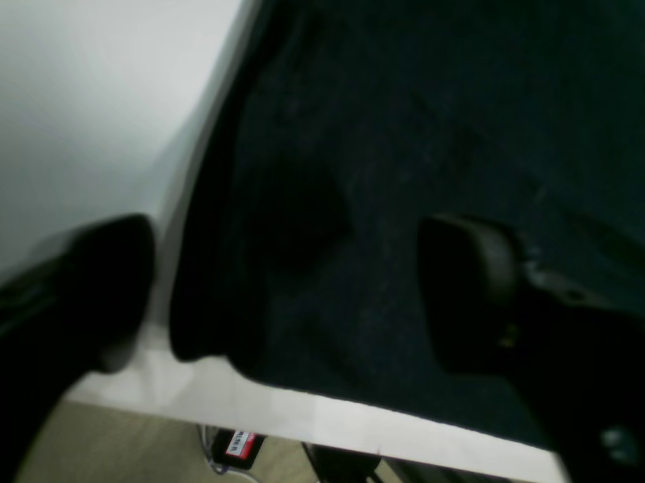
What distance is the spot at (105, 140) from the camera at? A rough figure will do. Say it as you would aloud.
one hundred nine millimetres
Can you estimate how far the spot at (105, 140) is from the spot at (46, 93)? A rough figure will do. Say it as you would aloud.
twenty millimetres
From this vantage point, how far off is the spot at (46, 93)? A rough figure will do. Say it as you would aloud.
one hundred two millimetres
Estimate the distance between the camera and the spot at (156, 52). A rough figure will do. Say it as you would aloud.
one hundred ten millimetres
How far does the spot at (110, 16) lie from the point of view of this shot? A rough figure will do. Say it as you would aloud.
one hundred four millimetres
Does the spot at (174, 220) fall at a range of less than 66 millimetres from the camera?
no
